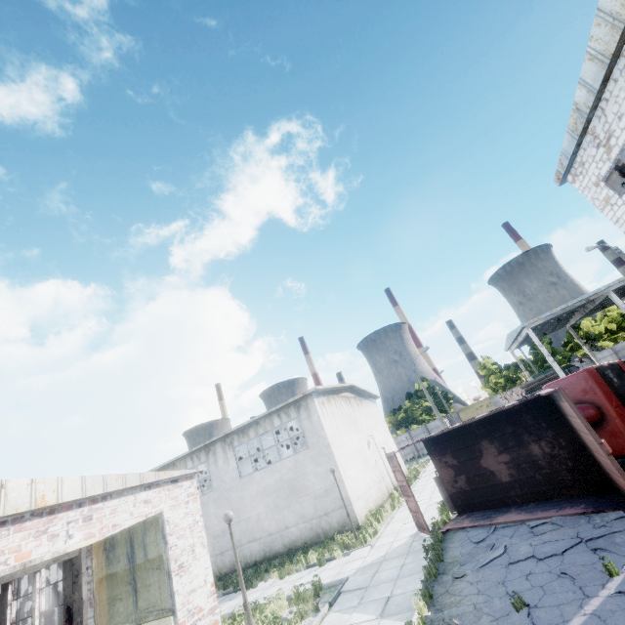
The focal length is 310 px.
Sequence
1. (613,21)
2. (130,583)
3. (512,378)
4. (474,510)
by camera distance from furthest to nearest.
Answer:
1. (512,378)
2. (474,510)
3. (613,21)
4. (130,583)

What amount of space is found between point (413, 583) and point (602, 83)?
1678cm

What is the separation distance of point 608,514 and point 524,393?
24.5m

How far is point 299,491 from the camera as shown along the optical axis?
19.1 m

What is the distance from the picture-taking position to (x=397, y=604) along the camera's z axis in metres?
7.95

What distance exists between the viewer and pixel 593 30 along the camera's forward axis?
9.73 meters

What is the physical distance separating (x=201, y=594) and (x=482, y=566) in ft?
26.1

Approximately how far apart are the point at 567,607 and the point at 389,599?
179 inches

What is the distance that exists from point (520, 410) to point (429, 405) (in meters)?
41.9

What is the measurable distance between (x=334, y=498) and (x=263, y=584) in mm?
5426

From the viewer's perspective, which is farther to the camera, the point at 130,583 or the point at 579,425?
the point at 579,425

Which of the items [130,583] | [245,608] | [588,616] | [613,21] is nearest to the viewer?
[588,616]

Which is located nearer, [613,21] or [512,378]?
[613,21]

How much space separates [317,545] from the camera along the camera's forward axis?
16.7m

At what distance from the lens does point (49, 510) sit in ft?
23.8

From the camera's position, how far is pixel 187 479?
35.4 feet

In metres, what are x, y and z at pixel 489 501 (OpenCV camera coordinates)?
(6.54, 6.97, 11.53)

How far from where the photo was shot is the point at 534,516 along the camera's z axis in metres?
9.38

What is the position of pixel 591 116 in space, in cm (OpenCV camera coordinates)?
(1045, -734, 1171)

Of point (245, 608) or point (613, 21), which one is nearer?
point (245, 608)

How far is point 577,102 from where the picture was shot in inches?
459

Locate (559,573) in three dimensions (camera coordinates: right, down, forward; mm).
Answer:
(5123, 5427, 6492)

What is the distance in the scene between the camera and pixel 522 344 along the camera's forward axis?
129 feet
